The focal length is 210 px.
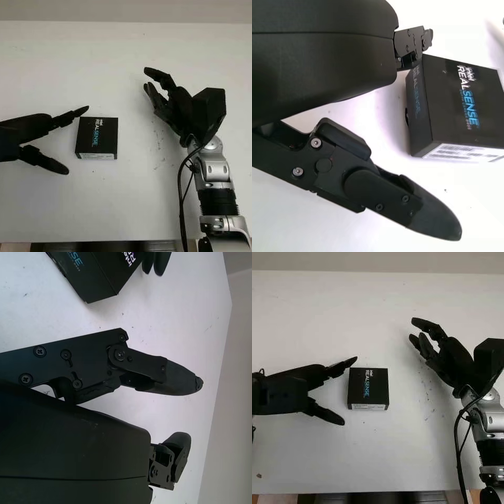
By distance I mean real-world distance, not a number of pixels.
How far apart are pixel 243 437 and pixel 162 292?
2.064 feet

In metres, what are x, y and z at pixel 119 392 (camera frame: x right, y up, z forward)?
(-0.007, -0.018, 0.263)

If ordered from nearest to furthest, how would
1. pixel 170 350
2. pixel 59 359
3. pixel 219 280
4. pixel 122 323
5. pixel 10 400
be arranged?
pixel 10 400
pixel 59 359
pixel 122 323
pixel 170 350
pixel 219 280

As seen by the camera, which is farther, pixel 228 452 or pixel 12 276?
pixel 228 452

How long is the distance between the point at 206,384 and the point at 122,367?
0.525 m

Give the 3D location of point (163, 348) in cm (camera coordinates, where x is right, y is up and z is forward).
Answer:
(6.5, 5.0, 35.4)

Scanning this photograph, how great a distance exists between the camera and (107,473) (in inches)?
2.94

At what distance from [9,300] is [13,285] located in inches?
0.48

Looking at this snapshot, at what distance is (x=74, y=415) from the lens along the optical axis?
67 millimetres

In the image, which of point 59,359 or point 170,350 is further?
point 170,350

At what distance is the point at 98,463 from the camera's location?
0.072 metres

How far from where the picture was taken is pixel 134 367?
0.303 feet

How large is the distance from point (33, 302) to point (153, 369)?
13.0cm

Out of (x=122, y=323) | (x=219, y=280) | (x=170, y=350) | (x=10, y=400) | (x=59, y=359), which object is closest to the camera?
(x=10, y=400)

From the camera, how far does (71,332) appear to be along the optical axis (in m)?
0.204

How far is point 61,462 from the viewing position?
6.3cm

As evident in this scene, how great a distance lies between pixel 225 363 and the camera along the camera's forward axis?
89.1 centimetres

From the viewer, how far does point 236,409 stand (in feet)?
2.544

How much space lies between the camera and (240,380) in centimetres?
82.2

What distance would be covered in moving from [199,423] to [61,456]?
50.6cm

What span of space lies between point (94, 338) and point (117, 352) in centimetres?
1.1

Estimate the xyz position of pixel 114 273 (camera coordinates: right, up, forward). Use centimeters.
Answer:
(-1.0, 9.5, 18.7)

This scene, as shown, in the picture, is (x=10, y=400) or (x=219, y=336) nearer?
(x=10, y=400)
